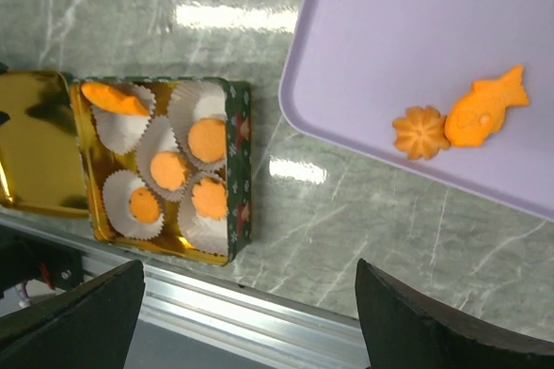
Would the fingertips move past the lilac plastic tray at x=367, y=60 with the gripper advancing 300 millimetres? Yes.
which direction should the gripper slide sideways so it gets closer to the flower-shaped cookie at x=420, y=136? Right.
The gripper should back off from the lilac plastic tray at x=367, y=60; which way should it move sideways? Left.
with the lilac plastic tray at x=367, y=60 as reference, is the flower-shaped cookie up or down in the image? Down.
